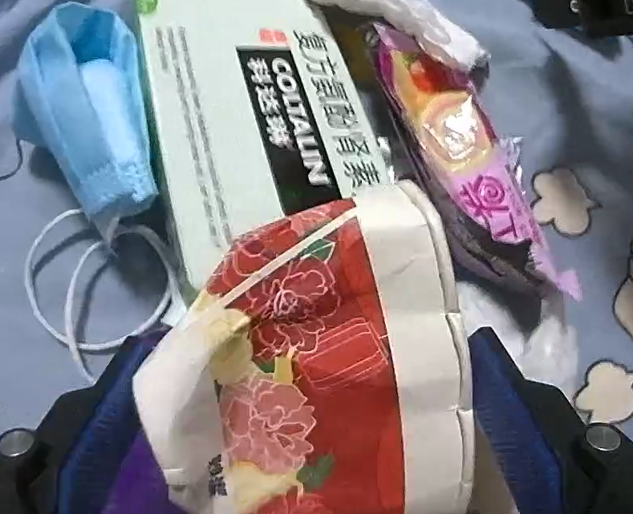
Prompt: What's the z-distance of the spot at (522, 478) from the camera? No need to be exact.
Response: 8 cm

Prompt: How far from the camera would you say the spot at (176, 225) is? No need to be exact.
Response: 12 cm

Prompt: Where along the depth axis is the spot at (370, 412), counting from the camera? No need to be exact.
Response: 11 cm

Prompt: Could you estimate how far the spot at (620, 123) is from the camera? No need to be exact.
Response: 19 cm

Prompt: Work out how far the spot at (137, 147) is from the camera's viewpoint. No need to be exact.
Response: 13 cm

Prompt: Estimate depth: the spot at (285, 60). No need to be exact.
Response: 15 cm

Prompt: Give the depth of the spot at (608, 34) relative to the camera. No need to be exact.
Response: 13 cm

